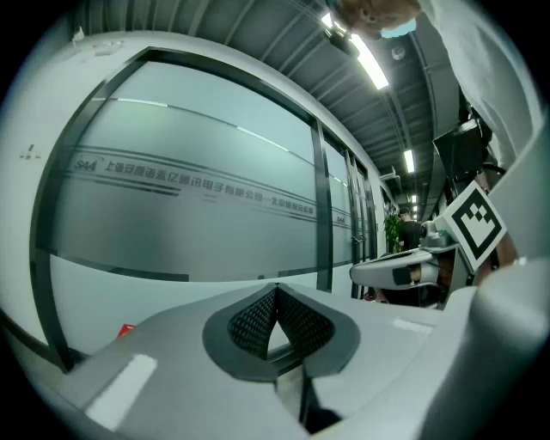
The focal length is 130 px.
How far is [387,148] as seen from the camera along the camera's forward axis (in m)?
2.36

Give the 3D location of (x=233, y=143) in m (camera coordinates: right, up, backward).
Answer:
(-0.237, 0.433, -0.669)

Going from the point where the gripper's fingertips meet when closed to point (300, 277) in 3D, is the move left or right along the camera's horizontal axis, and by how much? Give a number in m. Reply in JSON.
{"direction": "right", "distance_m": 0.185}

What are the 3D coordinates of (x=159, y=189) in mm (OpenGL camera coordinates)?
(-536, 137, -479)

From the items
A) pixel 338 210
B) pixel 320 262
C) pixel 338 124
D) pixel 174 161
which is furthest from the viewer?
pixel 338 124

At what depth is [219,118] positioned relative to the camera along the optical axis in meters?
0.62

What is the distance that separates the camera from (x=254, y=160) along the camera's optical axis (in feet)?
2.44

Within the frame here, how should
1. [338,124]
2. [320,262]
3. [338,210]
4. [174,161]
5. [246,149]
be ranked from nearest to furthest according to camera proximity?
1. [174,161]
2. [246,149]
3. [320,262]
4. [338,210]
5. [338,124]

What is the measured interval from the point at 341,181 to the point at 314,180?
58.1cm

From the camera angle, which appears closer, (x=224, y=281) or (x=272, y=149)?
(x=224, y=281)

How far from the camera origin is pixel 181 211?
1.757 feet

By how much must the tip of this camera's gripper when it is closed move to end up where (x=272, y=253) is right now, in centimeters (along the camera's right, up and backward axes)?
(-1.8, -16.2, -68.2)

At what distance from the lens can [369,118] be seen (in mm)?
1852

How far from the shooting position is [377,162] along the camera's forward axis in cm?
283.8

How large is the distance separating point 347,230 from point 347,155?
1.06 metres

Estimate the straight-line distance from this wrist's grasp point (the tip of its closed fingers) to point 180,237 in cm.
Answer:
61.7

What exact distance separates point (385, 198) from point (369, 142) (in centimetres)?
167.7

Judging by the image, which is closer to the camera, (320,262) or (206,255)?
(206,255)

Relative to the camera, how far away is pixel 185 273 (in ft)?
1.74

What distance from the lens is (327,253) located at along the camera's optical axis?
1.00 m

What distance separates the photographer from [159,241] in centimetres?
47.8

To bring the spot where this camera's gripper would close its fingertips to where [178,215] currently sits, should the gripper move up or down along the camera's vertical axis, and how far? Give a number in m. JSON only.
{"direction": "up", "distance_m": 0.070}

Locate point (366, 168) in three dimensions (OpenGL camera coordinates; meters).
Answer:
(1.664, 0.920, -1.966)

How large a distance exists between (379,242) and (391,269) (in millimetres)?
2855

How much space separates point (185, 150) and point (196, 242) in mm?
469

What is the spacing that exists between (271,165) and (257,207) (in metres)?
0.30
